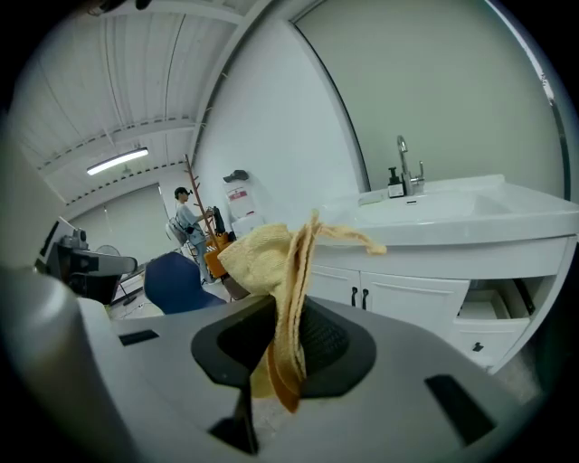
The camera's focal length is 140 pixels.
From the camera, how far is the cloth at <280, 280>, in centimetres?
9.6 cm
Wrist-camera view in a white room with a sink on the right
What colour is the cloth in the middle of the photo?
Yellow
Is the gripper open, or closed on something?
Closed on something
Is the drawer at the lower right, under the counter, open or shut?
Partly open
